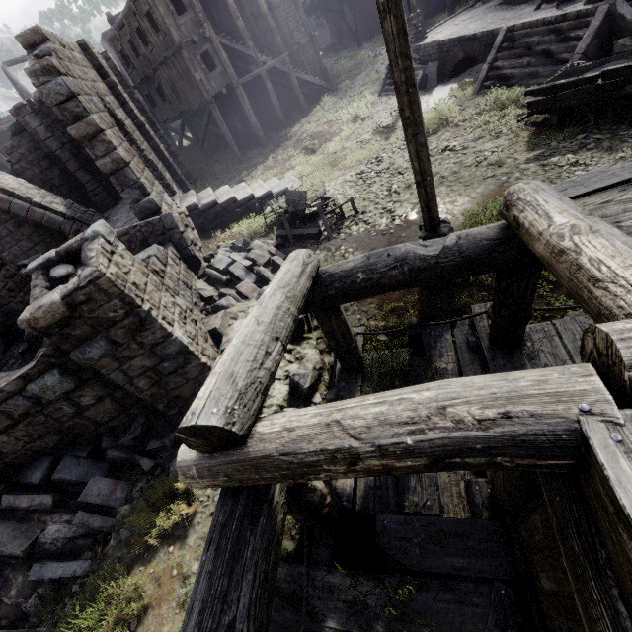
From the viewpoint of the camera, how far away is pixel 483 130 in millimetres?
10492

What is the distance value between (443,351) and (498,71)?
13254mm

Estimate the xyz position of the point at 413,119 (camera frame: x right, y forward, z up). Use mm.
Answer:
(1420, 4613, 2862)

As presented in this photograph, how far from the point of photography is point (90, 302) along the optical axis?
14.5 feet

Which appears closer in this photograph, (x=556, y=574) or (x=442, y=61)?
(x=556, y=574)

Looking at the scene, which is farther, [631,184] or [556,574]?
[631,184]

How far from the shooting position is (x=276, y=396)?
19.2 ft

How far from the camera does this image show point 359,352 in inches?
210

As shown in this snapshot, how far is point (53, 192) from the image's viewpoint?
1909 cm

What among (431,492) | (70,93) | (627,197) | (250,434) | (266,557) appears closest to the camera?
(250,434)

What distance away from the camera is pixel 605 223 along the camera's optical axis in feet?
6.49

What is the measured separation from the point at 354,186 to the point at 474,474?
404 inches

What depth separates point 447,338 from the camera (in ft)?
17.9

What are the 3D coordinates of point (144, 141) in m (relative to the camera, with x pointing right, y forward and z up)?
(-7.84, 14.45, 7.97)

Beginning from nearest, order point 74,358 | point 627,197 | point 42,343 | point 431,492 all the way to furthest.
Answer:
point 627,197 → point 431,492 → point 74,358 → point 42,343

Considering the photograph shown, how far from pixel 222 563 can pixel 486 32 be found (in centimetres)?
1857

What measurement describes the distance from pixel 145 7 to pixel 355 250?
67.9 ft

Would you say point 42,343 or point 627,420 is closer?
point 627,420

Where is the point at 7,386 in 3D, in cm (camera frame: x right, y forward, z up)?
(-486, 498, -111)

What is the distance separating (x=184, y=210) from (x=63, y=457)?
7.11 m

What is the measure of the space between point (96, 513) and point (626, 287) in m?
7.40

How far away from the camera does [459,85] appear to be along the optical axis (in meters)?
13.8

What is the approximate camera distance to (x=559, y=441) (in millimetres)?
1167
